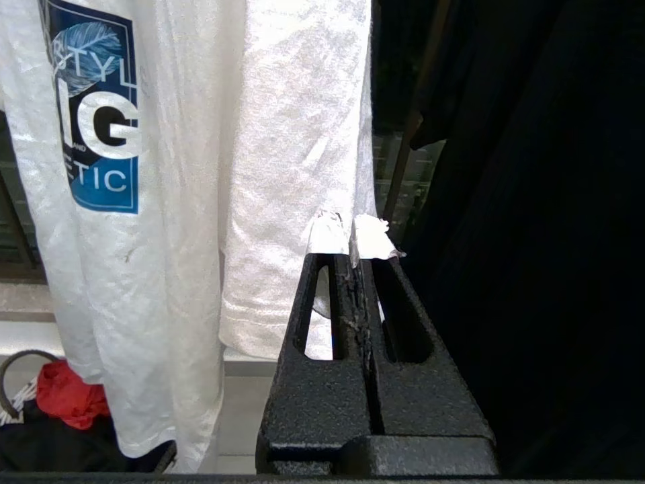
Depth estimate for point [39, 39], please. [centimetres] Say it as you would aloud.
Thirty-three centimetres
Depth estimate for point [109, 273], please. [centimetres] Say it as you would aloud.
Thirty-five centimetres
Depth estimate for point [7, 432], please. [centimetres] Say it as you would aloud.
Seventy-four centimetres
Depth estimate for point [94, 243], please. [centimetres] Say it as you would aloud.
Thirty-four centimetres
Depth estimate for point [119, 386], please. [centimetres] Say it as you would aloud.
Forty-two centimetres
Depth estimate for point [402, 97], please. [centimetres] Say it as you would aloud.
Ninety-one centimetres
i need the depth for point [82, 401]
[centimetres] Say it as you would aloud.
Seventy-seven centimetres
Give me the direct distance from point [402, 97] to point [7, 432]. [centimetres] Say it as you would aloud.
Ninety-seven centimetres
